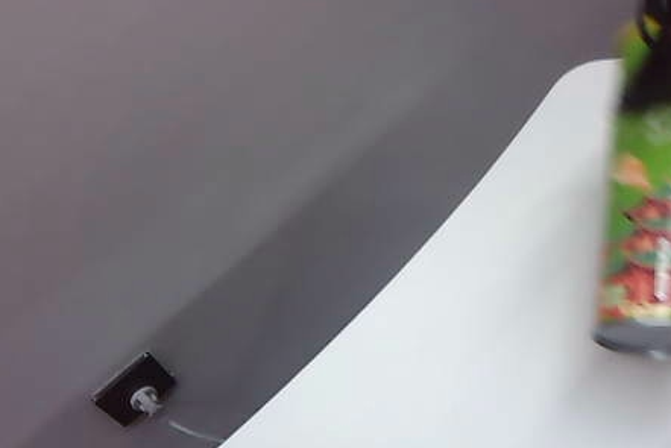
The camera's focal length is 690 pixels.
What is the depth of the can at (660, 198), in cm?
38.3
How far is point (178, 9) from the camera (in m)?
0.66
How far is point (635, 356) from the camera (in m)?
0.46
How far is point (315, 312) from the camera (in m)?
1.08
